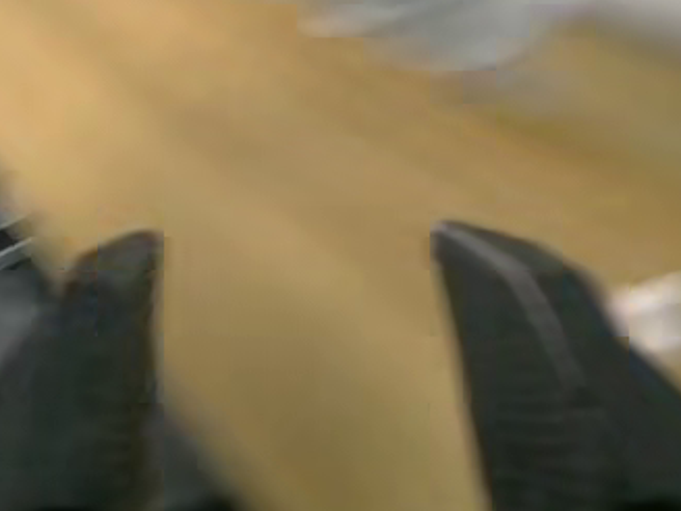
1. Could you check if pixel (86, 273) is closer to the camera than 10cm?
yes
2. Is it pixel (526, 246) or pixel (349, 146) that's closer to the camera? Tell me briefly.
pixel (526, 246)
3. When you look at this picture and think about how far things are from the camera, which would you say is nearer, pixel (601, 364) or pixel (283, 196)? Tell me briefly.
Going with pixel (601, 364).
4. How far away does pixel (480, 258) sit from the point where this was shot? Tell me briefly.
Approximately 9.0cm.
5. How far from the camera would you say pixel (121, 287) is? Tell me briefly.
Its depth is about 7.8cm.
